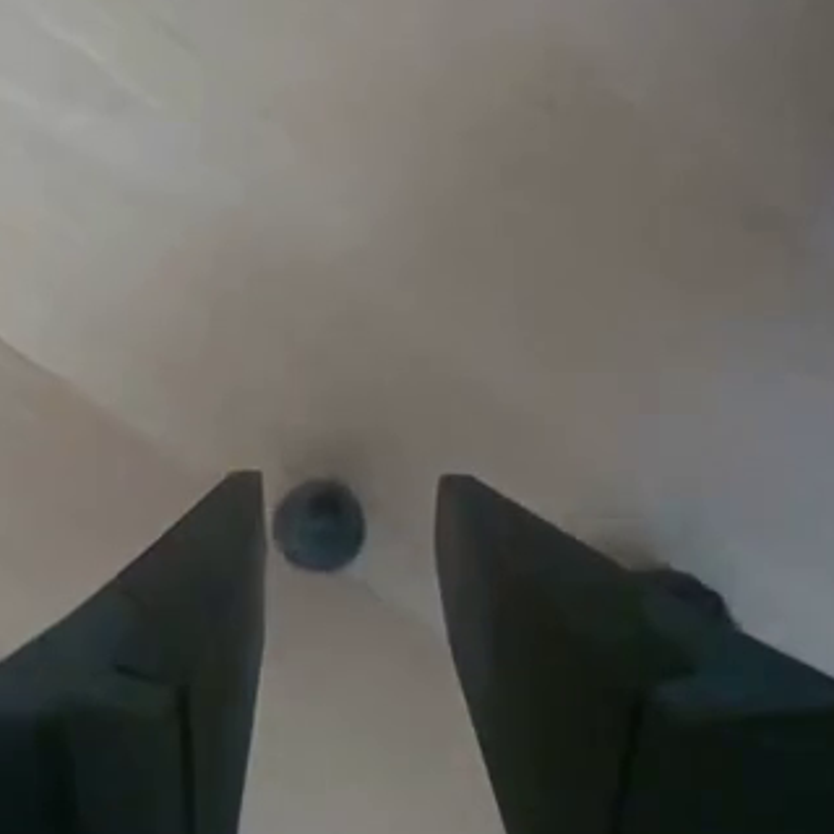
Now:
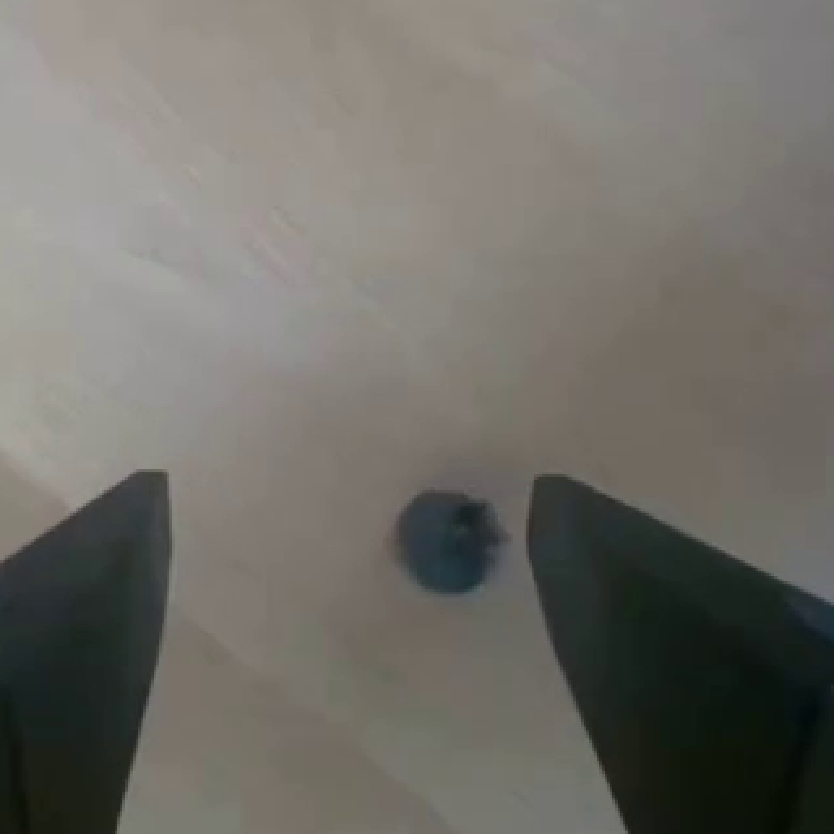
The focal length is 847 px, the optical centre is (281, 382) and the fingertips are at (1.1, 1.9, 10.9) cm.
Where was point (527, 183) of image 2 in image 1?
[423, 20]
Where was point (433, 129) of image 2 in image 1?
out of view
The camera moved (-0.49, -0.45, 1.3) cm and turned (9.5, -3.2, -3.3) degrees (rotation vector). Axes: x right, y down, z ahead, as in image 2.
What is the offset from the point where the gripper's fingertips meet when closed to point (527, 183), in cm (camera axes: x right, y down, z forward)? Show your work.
Match in image 1: (423, 20)
Lens distortion: small
With the camera's turn undone = (423, 20) rotated by (-9.5, 3.2, 3.3) degrees = (479, 183)
Shift in x = 479 - 527 = -48 px
Pixels from centre = 479 - 281 = 198 px
Depth = (focal length * move right - pixels from centre * move ahead) / shift = (847 * (-0.49) - 198 * 1.3) / (-48) = (-415.03 - 257.4) / (-48) = -672.43 / (-48) = 14.0 cm
Right of the camera = (x - centre x) * depth / focal length = (527 - 281) * 14.0 / 847 = 4.1 cm
Down from the camera = (y - centre y) * depth / focal length = (183 - 382) * 14.0 / 847 = -3.3 cm
From the fingertips = (right, down, depth) - fingertips = (4.1, -3.3, 14.0) - (1.1, 1.9, 10.9) = (3.0, -5.2, 3.1) cm
Between the fingers? no
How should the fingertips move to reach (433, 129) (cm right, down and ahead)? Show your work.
Match in image 1: out of view, so can't triangulate
Estimated depth ~ 13.5 cm
Right of the camera = (x - centre x) * depth / focal length = (433 - 281) * 13.5 / 847 = 2.4 cm
Down from the camera = (y - centre y) * depth / focal length = (129 - 382) * 13.5 / 847 = -4.0 cm
From the fingertips = (right, down, depth) - fingertips = (2.4, -4.0, 13.5) - (1.1, 1.9, 10.9) = (1.3, -5.9, 2.6) cm
Between the fingers? no
